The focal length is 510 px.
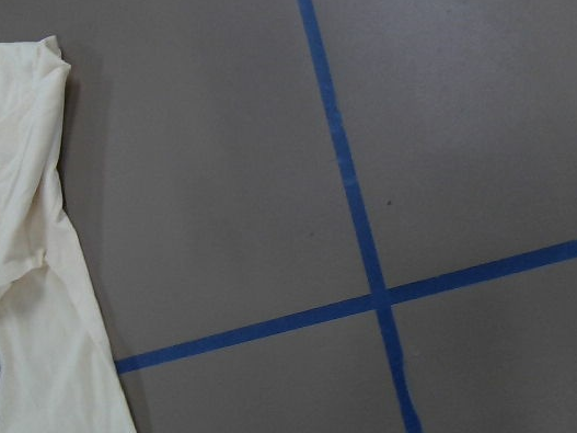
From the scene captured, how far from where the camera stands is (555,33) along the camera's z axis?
0.304 meters

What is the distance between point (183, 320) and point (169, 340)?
0.017 metres

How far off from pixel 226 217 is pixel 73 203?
0.423ft

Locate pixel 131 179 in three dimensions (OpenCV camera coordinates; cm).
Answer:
(-11.6, -2.8, 38.3)

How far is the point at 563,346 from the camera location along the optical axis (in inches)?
11.01

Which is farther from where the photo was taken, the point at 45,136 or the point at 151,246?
the point at 45,136

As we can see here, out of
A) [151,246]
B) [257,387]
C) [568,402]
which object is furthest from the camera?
[151,246]

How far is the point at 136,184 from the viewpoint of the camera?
1.251 ft

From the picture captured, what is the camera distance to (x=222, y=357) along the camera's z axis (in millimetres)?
342

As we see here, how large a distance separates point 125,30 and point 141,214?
0.485 ft

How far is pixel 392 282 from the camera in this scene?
31.4 centimetres

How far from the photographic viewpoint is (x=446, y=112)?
318mm

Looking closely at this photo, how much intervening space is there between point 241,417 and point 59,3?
1.174 ft

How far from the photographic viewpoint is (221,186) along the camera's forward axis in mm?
359

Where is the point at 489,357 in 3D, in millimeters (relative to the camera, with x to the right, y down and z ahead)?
(118, 83, 291)

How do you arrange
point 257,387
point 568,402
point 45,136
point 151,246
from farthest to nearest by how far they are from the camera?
point 45,136
point 151,246
point 257,387
point 568,402

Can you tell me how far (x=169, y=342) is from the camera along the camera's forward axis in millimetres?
355

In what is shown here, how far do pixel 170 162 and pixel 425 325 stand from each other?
21.2 cm

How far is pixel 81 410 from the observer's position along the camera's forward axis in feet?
1.198

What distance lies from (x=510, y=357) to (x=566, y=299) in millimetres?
46

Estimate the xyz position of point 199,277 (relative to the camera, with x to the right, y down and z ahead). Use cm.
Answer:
(-6.1, 4.3, 35.5)

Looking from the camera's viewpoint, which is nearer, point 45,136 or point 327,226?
point 327,226

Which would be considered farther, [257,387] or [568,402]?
[257,387]
